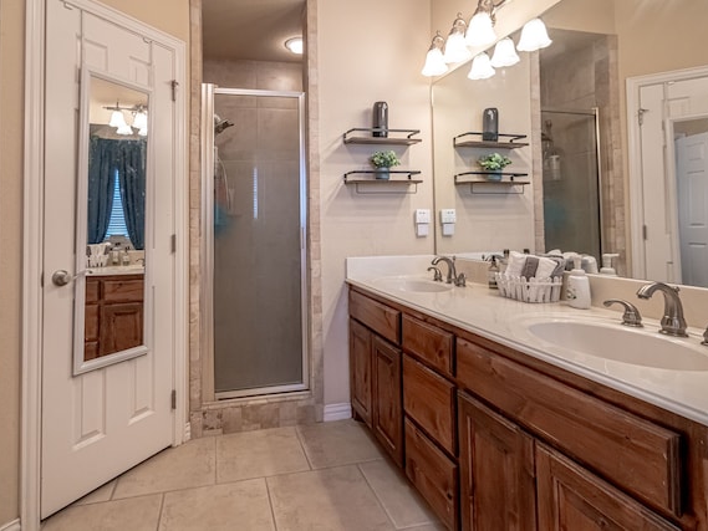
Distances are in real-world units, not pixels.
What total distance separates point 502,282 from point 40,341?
74.1 inches

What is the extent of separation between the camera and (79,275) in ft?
6.40

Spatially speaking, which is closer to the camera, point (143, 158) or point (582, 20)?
point (582, 20)

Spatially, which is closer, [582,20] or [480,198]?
[582,20]

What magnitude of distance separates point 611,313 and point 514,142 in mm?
1100

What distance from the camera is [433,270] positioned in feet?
9.26

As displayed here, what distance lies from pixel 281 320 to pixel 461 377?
168 centimetres

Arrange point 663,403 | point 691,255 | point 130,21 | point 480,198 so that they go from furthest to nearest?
point 480,198, point 130,21, point 691,255, point 663,403

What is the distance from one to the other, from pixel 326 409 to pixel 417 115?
1.92 meters

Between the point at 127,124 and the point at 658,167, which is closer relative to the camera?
the point at 658,167

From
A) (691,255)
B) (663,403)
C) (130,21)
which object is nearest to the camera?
(663,403)

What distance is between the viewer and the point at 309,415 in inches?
107

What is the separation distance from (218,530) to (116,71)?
2.01 metres

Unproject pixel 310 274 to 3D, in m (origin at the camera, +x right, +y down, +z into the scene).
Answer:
(-0.26, 0.05, 2.71)

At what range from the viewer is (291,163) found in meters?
2.88

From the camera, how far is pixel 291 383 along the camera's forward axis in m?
2.87

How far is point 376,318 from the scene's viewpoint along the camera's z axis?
2220mm

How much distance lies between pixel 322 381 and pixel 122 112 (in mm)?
1771

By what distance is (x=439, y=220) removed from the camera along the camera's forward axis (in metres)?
2.86

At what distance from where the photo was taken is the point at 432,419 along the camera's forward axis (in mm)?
1619

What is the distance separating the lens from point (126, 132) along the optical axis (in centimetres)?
215

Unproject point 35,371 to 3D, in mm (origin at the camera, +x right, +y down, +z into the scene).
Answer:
(-1228, 408, 1784)

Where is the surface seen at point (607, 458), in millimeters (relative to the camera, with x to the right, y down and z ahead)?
(492, 374, 866)
